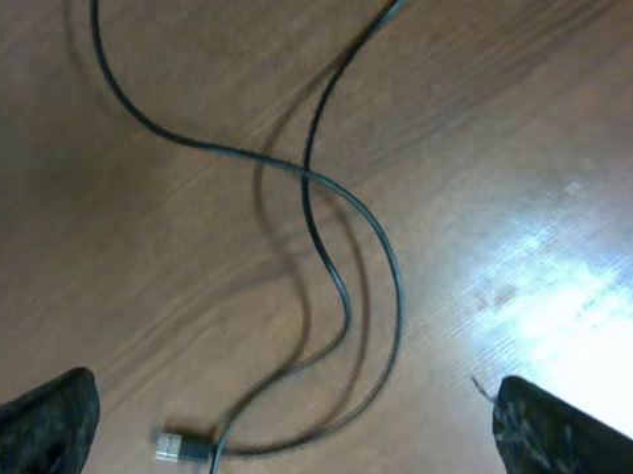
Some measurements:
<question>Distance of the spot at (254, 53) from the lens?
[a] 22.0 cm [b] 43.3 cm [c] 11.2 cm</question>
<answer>a</answer>
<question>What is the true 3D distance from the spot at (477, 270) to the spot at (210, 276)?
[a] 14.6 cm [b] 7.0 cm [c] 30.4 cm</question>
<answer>a</answer>
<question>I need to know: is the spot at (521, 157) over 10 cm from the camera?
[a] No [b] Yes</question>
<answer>b</answer>
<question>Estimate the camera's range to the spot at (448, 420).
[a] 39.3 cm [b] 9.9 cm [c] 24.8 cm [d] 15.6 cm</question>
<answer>c</answer>
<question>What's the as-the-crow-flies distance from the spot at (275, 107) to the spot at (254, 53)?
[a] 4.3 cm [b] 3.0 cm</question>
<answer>b</answer>
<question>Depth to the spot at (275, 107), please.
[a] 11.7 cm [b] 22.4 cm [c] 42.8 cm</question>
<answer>b</answer>
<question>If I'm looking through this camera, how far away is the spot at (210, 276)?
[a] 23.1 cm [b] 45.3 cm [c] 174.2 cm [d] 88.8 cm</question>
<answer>a</answer>
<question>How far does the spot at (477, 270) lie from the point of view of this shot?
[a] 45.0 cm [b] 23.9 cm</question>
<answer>b</answer>
